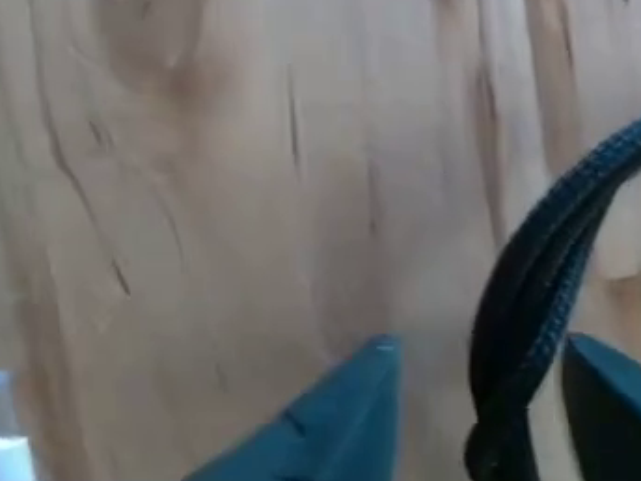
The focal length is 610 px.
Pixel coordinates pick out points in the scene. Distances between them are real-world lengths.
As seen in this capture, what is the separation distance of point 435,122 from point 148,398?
0.229 ft

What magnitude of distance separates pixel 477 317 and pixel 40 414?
7.4 centimetres

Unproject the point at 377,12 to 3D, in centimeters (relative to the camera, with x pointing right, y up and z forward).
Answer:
(1.0, 4.1, 10.9)

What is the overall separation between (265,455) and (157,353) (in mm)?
49

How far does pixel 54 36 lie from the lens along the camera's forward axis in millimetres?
105

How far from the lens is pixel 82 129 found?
0.349ft

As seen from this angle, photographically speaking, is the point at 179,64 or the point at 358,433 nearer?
the point at 358,433

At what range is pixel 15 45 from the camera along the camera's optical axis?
0.10 m

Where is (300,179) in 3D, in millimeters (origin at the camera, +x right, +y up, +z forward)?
(-3, 11, 109)

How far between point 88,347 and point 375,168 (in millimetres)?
57

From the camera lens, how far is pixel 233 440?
110 mm

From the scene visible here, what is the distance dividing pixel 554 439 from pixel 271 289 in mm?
64

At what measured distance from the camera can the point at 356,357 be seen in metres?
0.09

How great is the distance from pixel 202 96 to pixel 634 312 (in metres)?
0.09

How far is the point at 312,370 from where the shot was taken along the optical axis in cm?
11.0

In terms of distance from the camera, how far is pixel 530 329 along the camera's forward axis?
9.4cm

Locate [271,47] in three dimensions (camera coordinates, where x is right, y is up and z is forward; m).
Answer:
(-0.008, 0.033, 0.108)

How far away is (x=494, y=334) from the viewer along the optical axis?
0.313 feet

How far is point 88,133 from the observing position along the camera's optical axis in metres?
0.11

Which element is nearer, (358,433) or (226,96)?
(358,433)
